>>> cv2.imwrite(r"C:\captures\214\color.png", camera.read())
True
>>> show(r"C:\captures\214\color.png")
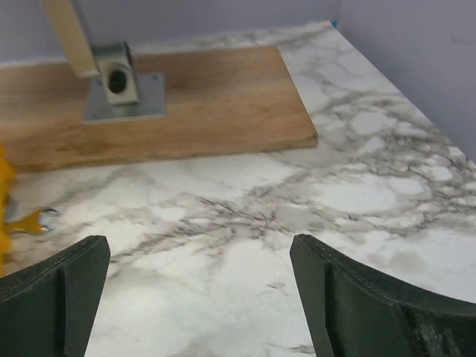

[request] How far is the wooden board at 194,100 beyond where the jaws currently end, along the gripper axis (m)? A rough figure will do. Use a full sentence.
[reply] The wooden board at 194,100 lies ahead of the gripper tips, along the gripper axis, by 0.28 metres.
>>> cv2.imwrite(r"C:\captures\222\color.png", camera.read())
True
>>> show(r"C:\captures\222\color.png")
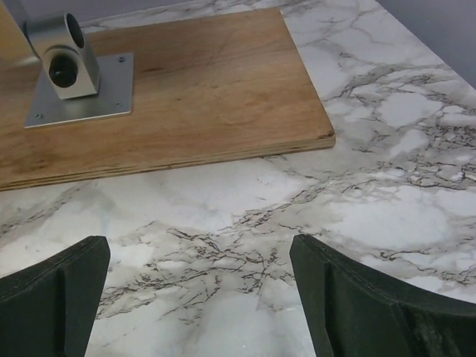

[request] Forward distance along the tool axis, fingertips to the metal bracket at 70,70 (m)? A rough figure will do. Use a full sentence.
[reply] Along the gripper's pointing direction, the metal bracket at 70,70 lies ahead of the fingertips by 0.18 metres.
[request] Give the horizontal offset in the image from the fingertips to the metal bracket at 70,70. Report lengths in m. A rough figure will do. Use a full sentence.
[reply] The horizontal offset in the image from the tool tip to the metal bracket at 70,70 is 0.11 metres to the left.
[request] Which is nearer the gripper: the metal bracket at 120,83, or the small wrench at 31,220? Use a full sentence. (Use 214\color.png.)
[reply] Of the small wrench at 31,220 and the metal bracket at 120,83, the fingertips are closer to the small wrench.
